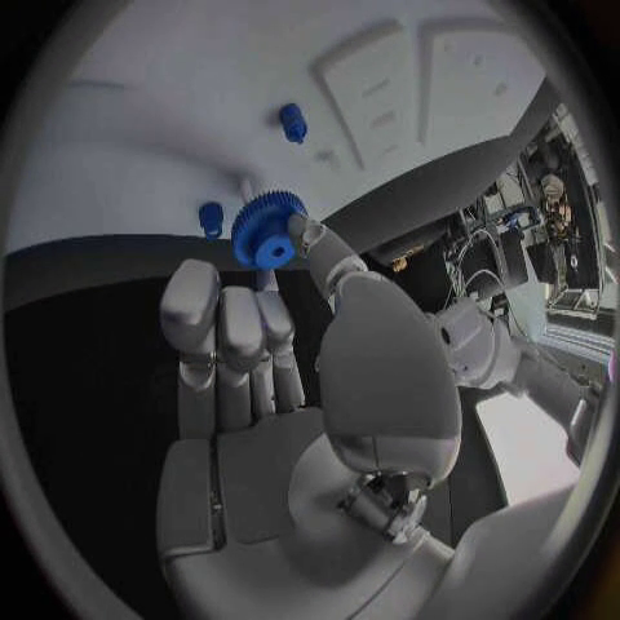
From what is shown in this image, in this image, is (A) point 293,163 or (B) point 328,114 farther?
(A) point 293,163

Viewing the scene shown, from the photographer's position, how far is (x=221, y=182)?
0.114 metres

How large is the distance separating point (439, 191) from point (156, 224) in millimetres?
439

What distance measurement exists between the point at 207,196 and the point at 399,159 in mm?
192

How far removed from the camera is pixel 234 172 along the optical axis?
0.362 feet

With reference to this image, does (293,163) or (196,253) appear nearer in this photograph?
(293,163)

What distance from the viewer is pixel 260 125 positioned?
83 mm

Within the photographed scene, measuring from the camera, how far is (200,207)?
126mm

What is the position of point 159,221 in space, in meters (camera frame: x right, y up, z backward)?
(-0.126, 0.061, -0.112)

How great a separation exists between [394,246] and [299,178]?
1270 millimetres

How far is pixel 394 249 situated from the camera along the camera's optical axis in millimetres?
1207

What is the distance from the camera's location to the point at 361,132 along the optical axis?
0.103 metres

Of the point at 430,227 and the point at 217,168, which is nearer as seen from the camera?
the point at 217,168

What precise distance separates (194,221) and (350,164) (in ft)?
0.514

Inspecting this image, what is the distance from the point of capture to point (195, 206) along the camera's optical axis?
4.81 inches

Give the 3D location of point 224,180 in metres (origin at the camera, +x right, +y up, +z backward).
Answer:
(-0.063, 0.081, -0.113)

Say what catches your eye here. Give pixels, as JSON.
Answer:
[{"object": "gear", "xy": [268, 231]}]

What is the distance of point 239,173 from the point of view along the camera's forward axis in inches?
4.48
